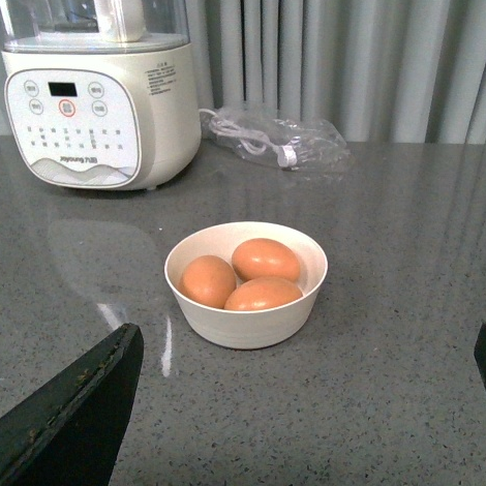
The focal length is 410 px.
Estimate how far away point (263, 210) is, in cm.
48.4
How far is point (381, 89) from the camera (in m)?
0.689
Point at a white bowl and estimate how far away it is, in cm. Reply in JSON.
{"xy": [261, 328], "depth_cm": 26.9}
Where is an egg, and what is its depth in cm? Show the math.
Location: (268, 292)
Opposite edges: (225, 302), (295, 285)
Size in the image = √((295 - 225)² + (302 - 285)²) = 72 px
Real size ≈ 5.0 cm
Distance = focal length × real size / size in the image = 410 × 5.0 / 72 = 28.5 cm
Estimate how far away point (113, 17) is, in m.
0.435
